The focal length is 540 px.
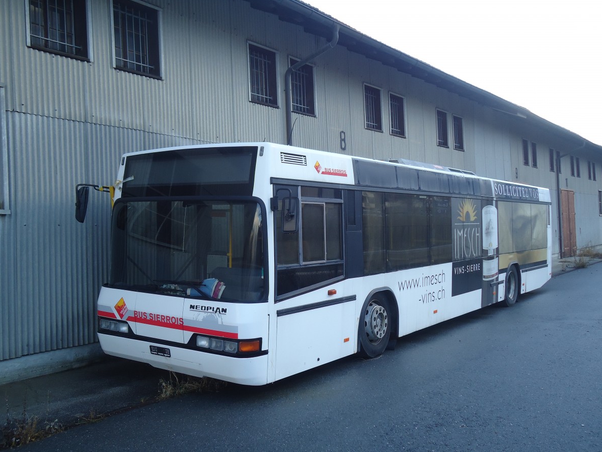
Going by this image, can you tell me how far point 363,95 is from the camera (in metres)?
14.3

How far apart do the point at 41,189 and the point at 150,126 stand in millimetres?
2158

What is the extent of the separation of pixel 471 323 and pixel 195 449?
712 cm

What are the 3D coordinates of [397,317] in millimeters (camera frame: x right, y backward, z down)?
(1401, -7882, 1338)

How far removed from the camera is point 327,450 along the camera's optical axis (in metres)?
4.43

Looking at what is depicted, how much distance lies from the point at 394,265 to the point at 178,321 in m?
3.52

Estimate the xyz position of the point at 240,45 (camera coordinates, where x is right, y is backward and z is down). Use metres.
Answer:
(-1.16, -10.47, -3.49)

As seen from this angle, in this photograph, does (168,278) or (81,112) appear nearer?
(168,278)

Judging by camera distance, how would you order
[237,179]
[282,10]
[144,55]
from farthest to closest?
[282,10]
[144,55]
[237,179]

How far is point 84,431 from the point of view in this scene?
4940 millimetres

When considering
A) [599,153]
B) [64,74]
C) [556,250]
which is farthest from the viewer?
[599,153]

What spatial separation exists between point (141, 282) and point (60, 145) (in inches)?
102

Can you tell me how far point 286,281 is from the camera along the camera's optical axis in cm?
572

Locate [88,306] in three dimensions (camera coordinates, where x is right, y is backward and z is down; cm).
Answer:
(-298, -757, 113)

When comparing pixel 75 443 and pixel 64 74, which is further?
pixel 64 74

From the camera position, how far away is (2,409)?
559 cm

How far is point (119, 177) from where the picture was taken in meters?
6.43

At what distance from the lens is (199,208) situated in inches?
225

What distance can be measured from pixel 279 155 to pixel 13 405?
3.87 meters

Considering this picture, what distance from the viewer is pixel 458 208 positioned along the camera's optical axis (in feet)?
32.6

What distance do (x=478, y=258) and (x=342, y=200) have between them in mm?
4813

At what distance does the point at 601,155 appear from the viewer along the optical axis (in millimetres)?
37478

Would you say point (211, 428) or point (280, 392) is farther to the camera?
point (280, 392)
